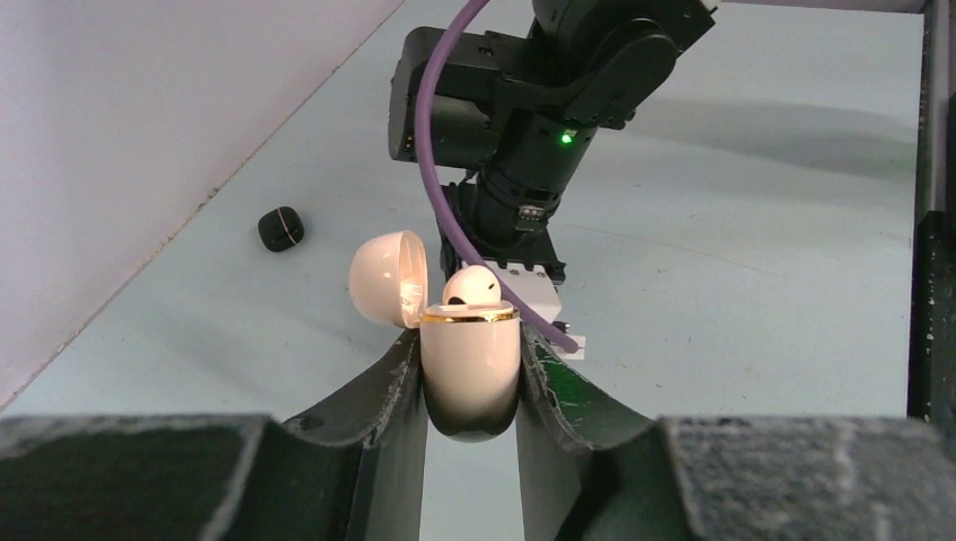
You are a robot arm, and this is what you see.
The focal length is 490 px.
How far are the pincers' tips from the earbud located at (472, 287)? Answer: 2.6 cm.
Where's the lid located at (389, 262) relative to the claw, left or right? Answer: Left.
